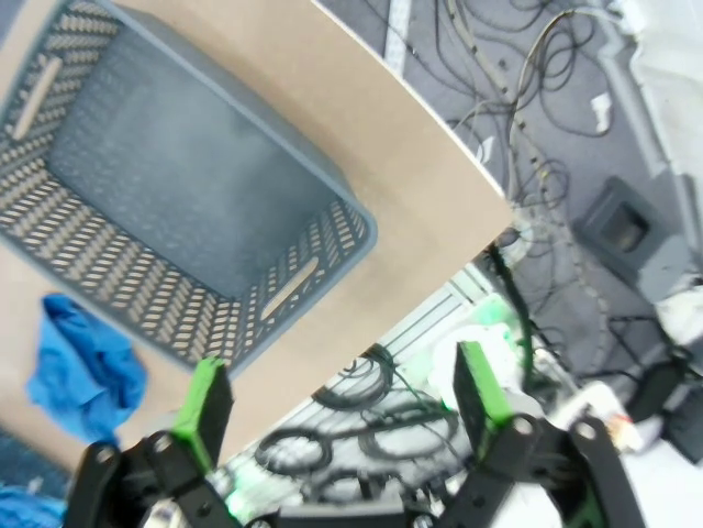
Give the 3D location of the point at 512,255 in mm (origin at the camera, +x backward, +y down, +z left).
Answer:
(-1550, -84, -662)

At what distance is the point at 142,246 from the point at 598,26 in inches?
63.02

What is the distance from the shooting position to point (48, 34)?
18.2 centimetres

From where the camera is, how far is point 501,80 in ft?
3.843

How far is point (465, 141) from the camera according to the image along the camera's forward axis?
50.11 inches

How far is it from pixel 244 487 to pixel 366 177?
35.63 inches

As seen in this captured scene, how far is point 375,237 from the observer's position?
11.26 inches

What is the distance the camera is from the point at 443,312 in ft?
2.270

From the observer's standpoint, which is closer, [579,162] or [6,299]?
[6,299]

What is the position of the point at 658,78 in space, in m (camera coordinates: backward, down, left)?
(-1.004, -0.718, -1.118)

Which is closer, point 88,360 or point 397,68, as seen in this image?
point 88,360

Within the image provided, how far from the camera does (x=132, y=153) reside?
13.62 inches

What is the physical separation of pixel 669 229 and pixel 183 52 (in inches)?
63.93

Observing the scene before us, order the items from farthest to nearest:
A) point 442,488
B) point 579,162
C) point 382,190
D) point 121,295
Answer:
point 579,162 → point 442,488 → point 382,190 → point 121,295

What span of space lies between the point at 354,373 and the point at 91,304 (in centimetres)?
52.4

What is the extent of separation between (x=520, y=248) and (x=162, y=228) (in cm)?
145.0

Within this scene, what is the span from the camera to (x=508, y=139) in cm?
128.5

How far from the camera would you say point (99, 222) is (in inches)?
14.25

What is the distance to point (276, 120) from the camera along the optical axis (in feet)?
0.941

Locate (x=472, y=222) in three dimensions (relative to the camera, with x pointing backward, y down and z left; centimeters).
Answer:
(-43.5, -6.0, -13.8)

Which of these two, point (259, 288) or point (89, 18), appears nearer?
point (89, 18)

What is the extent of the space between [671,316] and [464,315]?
4.539 ft

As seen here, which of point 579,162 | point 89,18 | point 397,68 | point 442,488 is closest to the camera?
point 89,18
